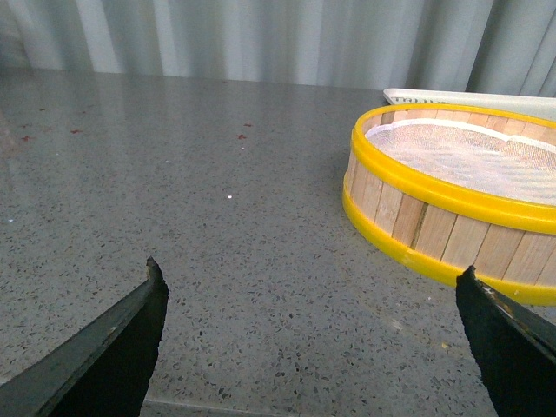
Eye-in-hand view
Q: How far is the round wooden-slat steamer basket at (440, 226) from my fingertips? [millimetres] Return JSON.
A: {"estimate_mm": 150}
